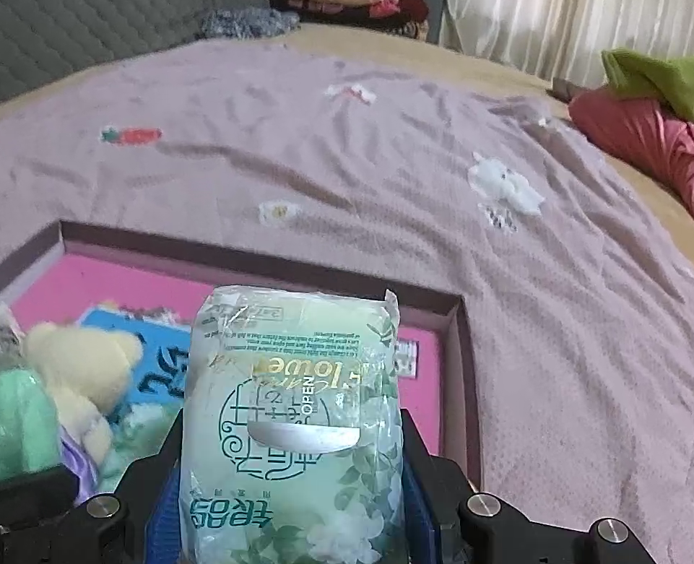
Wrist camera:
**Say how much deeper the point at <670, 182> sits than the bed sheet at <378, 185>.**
272 mm.

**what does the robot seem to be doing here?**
moving a wrapped pack into or out of a box

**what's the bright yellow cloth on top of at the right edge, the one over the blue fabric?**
The cloth at the right edge is green, and it's lying on pinkish-red fabric, not blue.

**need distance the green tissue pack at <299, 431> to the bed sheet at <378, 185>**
360 mm.

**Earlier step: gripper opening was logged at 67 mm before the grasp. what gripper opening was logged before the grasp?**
The gripper opening was logged at 67 mm.

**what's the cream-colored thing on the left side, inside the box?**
It looks like a cream plush toy.

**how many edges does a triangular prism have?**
A triangular prism has 9 edges.

